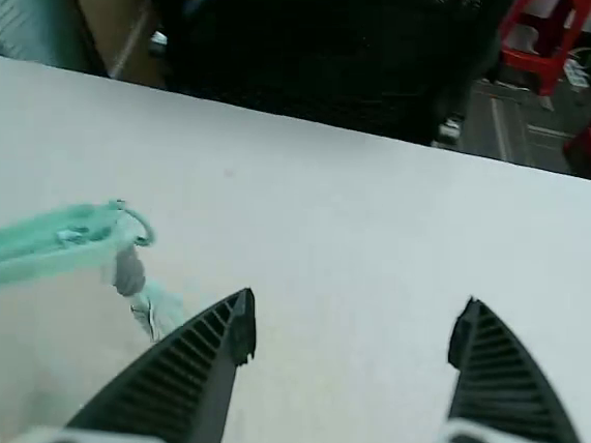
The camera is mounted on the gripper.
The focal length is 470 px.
Input: How much distance separates the camera from pixel column 399, row 383 in mm?
Output: About 355 millimetres
Input: Which of pixel column 88, row 20 and pixel column 189, row 430 is the camera farther from?
Output: Pixel column 88, row 20
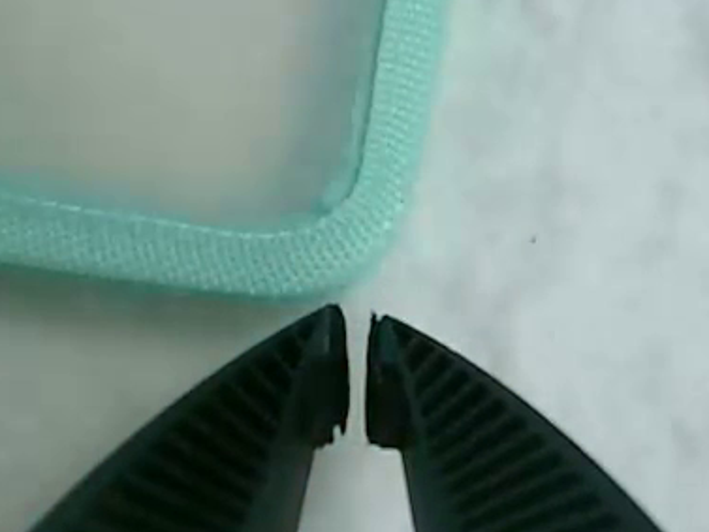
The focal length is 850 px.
Input: How much distance separates the camera from pixel column 583, row 361 in mm?
Output: About 134 millimetres
Input: Which of pixel column 393, row 422 and pixel column 87, row 408 is the camera farther from?
Output: Pixel column 87, row 408
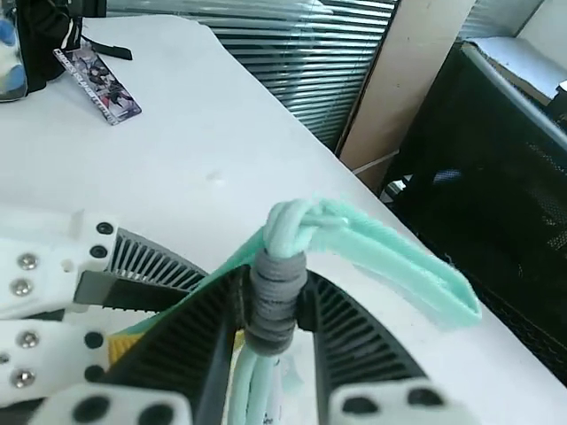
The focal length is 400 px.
Input: How much distance separates the camera from pixel column 438, row 21 in mm?
Output: About 1081 millimetres
Input: Which of pixel column 315, row 238 and pixel column 548, row 190 is the camera farther from?
Output: Pixel column 548, row 190
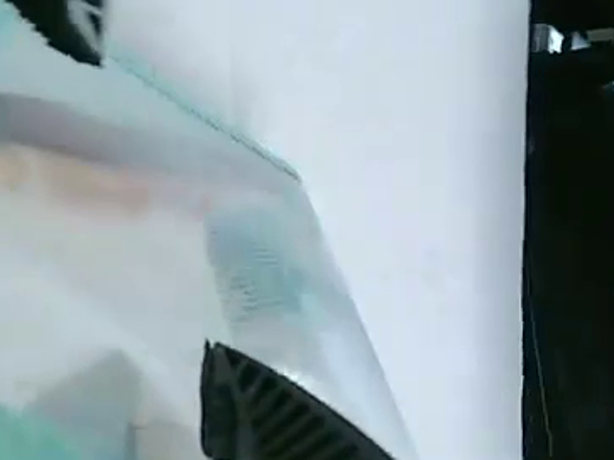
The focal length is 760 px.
Input: How much distance separates the camera from pixel column 161, row 178 in mm?
Output: About 275 millimetres
Input: Which of pixel column 452, row 252 and pixel column 285, row 203 is the camera farther from?
Output: Pixel column 452, row 252
